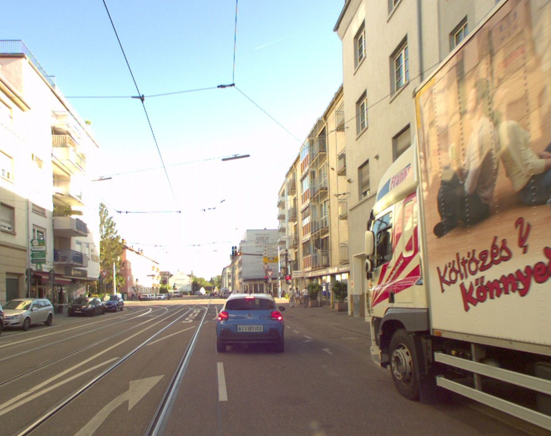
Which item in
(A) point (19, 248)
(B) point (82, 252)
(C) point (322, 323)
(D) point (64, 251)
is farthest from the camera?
(B) point (82, 252)

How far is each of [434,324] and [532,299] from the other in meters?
1.48

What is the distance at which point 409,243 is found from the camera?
5634 mm

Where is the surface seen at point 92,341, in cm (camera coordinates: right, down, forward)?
(-588, 385, 1164)

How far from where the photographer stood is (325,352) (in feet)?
30.9

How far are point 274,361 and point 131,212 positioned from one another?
546 inches

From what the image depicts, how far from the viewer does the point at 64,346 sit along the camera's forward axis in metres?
10.5

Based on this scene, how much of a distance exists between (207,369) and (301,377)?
6.08ft

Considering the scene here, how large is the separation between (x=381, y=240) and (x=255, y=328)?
394 cm

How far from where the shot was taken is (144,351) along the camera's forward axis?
9.32m

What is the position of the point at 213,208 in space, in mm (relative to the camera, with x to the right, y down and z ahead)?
(-3264, -429, 20245)

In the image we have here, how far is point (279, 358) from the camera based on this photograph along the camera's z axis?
856cm

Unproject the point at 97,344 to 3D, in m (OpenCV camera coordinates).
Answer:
(-5.32, 3.66, 10.80)

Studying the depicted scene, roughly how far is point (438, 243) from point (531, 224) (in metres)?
1.29

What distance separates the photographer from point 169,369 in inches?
282

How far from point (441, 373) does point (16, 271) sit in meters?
26.9

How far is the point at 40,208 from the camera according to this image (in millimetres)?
28623

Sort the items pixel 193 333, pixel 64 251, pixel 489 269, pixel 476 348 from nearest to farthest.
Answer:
1. pixel 489 269
2. pixel 476 348
3. pixel 193 333
4. pixel 64 251

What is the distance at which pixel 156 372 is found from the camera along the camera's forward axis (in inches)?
272

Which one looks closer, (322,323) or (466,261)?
(466,261)

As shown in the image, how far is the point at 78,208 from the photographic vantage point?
120 ft

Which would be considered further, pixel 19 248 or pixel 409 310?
pixel 19 248

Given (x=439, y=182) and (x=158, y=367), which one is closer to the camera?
(x=439, y=182)
